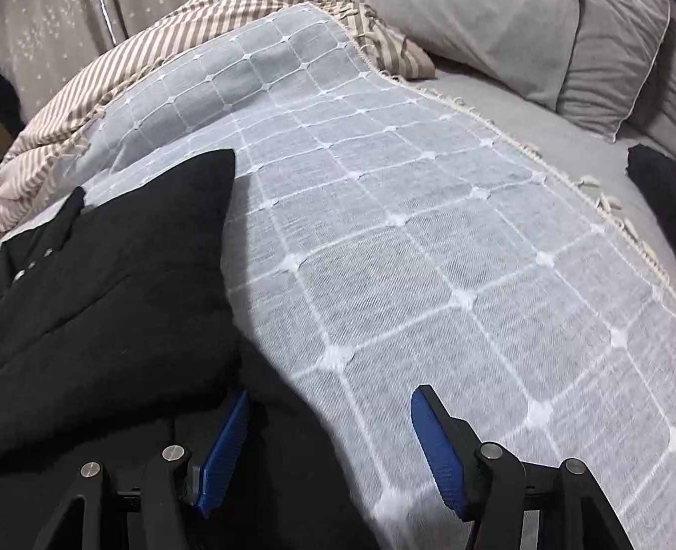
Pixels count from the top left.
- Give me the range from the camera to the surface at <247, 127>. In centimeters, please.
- roughly 37.8 cm
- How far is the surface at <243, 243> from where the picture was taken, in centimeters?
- roughly 20.8 cm
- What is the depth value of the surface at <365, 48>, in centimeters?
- roughly 42.6 cm
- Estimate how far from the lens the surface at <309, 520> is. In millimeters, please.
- roughly 83 mm
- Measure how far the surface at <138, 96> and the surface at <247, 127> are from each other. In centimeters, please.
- roughly 27.4 cm
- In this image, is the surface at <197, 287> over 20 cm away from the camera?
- nope
